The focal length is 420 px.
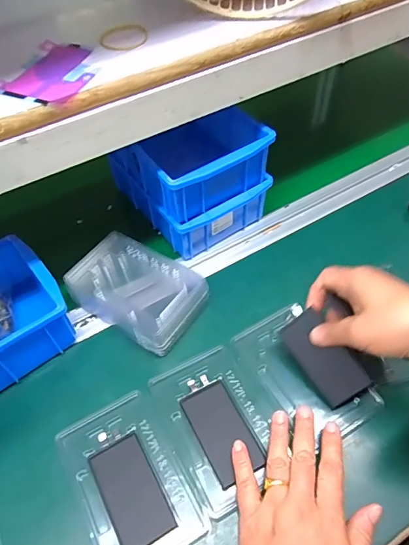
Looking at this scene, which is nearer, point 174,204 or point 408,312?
point 408,312

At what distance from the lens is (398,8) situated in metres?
0.417

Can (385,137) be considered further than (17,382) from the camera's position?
Yes

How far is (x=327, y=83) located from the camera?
0.882 m

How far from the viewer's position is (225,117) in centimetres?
48.7

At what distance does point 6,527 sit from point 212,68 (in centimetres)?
40.6

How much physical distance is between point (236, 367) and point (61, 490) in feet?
0.599

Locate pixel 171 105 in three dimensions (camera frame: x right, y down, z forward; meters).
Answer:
(-0.028, -0.142, 0.358)

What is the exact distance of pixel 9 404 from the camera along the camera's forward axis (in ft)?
1.299

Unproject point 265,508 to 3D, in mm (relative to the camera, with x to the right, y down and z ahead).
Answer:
(46, 178, 317)

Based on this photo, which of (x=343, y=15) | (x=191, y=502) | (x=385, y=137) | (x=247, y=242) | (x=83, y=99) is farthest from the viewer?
(x=385, y=137)

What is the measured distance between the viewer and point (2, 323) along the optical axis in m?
0.428

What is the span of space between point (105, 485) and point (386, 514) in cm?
22.9

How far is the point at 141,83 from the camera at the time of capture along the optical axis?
326 mm

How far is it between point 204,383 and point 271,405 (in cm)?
6.5

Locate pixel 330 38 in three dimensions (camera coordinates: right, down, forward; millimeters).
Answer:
(121, -224, 402)

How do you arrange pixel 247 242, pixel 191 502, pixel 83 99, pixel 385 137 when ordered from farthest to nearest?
pixel 385 137
pixel 247 242
pixel 191 502
pixel 83 99

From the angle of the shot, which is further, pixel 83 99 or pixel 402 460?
pixel 402 460

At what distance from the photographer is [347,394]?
37.5 centimetres

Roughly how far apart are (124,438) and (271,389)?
0.141 metres

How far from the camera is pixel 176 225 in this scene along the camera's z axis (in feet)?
1.483

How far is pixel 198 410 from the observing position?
383 mm

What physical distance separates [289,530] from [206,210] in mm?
301
